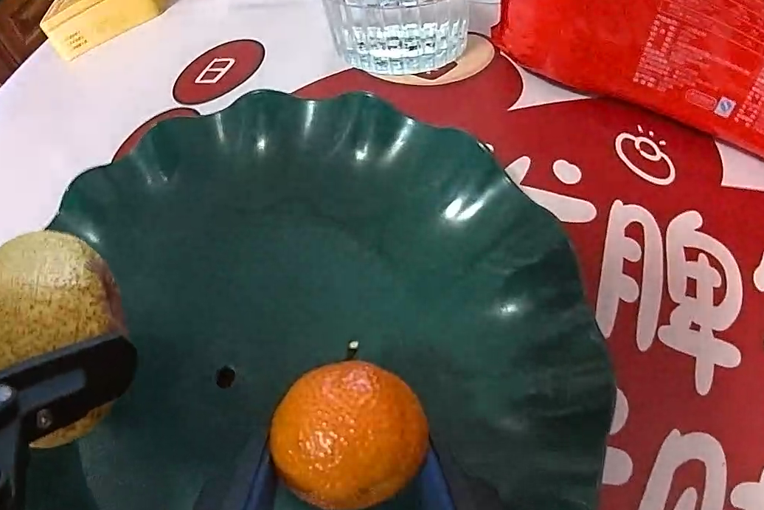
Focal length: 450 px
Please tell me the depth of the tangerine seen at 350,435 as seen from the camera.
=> around 0.098 m
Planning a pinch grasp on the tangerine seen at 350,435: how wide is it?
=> around 0.038 m
